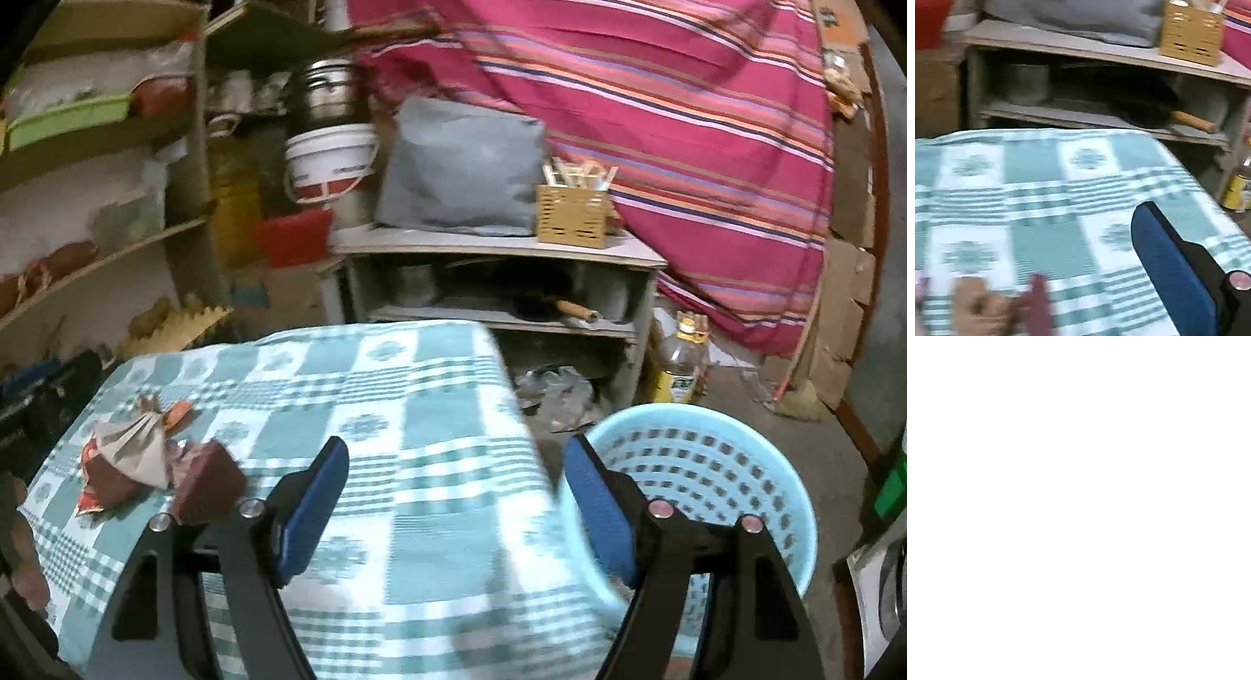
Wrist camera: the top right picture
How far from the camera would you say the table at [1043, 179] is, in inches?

I'd estimate 17.4 in.

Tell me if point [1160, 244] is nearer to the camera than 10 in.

Yep

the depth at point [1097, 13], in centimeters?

Depth: 82.6 cm.

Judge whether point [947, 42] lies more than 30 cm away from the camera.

Yep

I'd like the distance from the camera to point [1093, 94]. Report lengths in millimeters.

Roughly 1049 mm.

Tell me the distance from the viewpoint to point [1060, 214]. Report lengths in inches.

It's about 15.4 in away.

